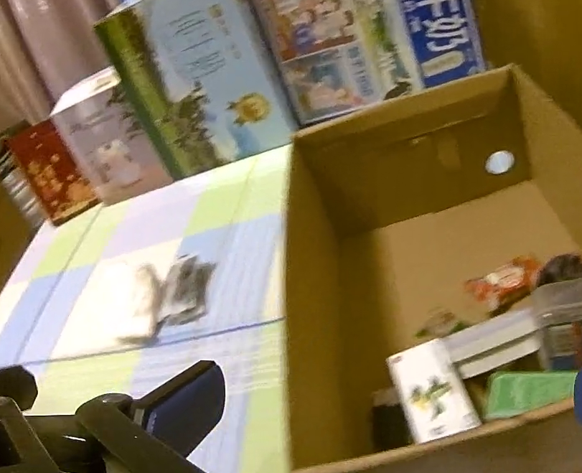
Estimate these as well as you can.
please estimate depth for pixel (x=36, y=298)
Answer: about 71.5 centimeters
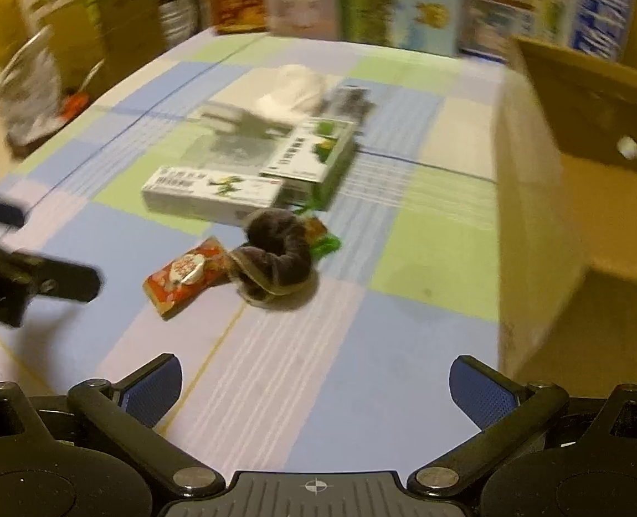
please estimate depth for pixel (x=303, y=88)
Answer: about 44.4 centimeters
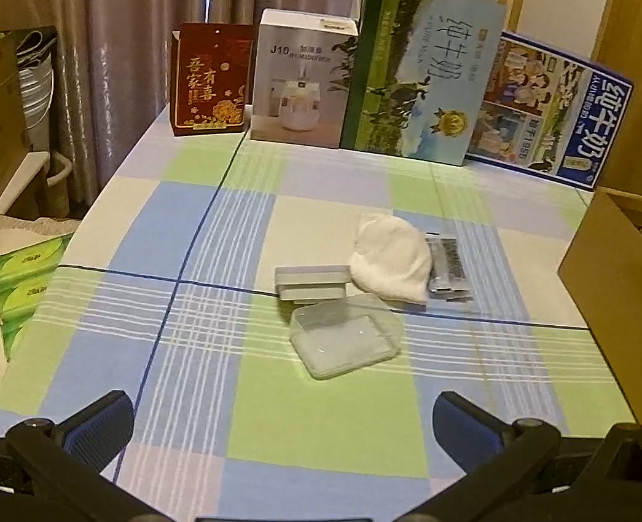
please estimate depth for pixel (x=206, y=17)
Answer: about 132.6 centimeters
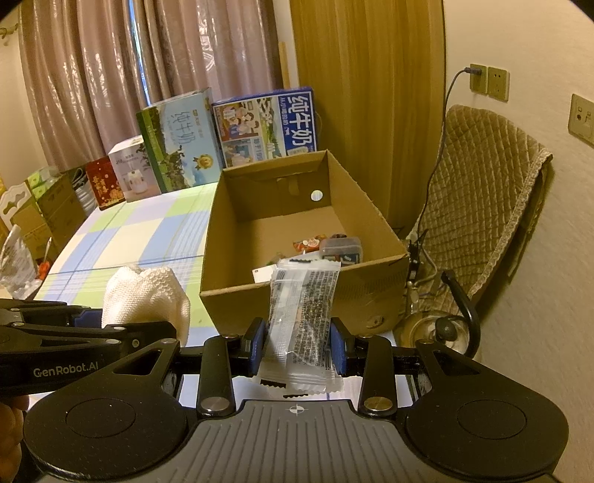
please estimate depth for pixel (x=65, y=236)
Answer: about 111.4 centimeters
